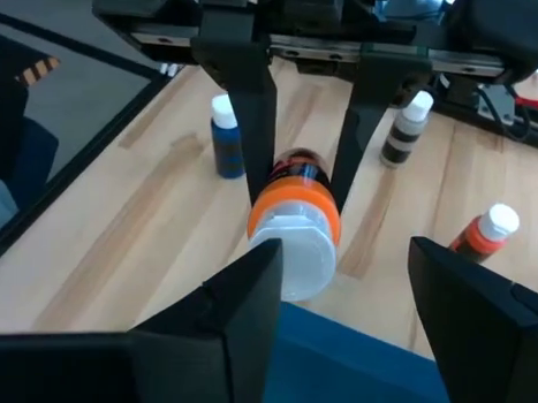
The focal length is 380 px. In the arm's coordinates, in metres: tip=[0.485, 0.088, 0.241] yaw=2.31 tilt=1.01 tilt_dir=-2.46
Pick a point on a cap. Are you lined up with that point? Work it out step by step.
Cap: at (498, 223)
Going straight down, the gripper lands at: (303, 396)
Offset right in the image ~ 0.153 m
Offset up in the image ~ 0.115 m
Image right, in the arm's axes = (cos(yaw), sin(yaw)) = (cos(2.31), sin(2.31)) = (-0.674, 0.739)
Image up, in the arm's axes = (-sin(yaw), cos(yaw)) = (-0.739, -0.674)
Move = offset right * image right + offset up * image up = 0.153 * (-0.674, 0.739) + 0.115 * (-0.739, -0.674) = (-0.188, 0.036) m
Target = tip + move = (0.485, 0.088) + (-0.188, 0.036) = (0.297, 0.124) m
Length of the move = sqrt((-0.188)**2 + 0.036**2) = 0.191 m
Lined up (within 0.02 m)? 0.191 >= 0.02, so no
